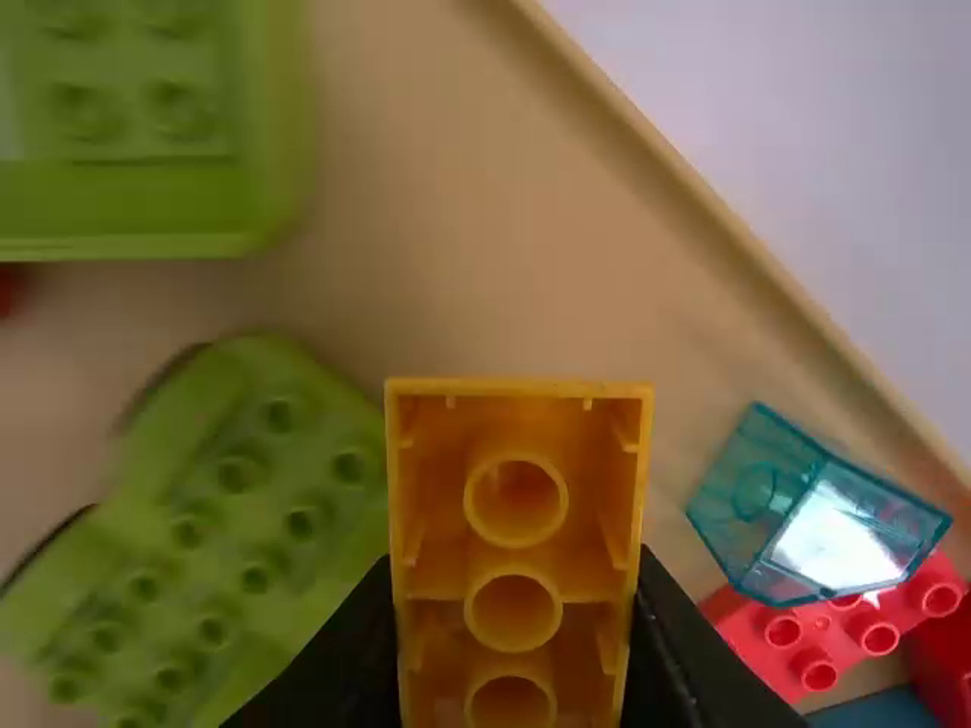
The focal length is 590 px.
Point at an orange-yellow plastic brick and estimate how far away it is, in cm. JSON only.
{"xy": [518, 476], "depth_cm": 8.5}
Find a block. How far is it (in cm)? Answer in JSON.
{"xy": [780, 508], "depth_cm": 12.2}
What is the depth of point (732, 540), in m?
0.127
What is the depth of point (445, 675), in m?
0.082
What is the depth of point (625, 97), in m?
0.121
